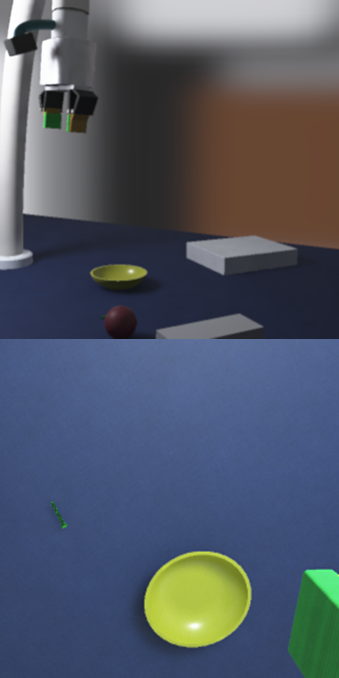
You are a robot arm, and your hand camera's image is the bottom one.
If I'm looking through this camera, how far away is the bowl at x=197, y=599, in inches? Looks like 16.7in.
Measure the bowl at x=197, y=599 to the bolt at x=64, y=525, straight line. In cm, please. It's about 15.0cm.
